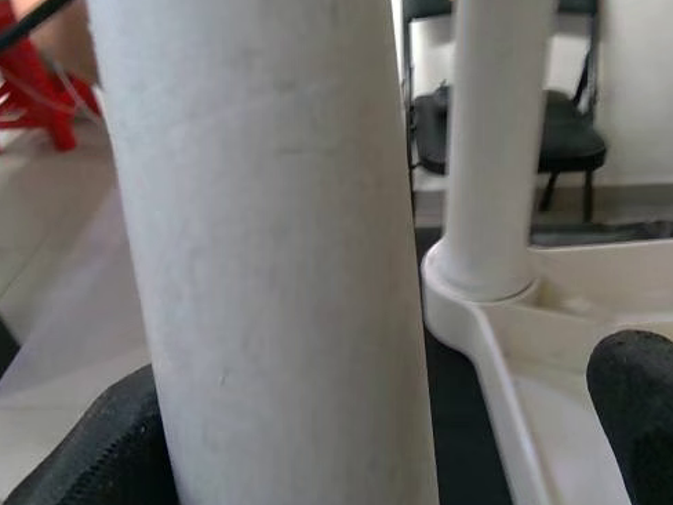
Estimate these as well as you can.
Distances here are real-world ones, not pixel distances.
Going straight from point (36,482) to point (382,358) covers 4.2 centimetres.
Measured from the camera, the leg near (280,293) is 6.0 centimetres away.
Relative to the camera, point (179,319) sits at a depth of 6.3 centimetres.
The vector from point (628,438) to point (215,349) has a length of 6.1 centimetres.
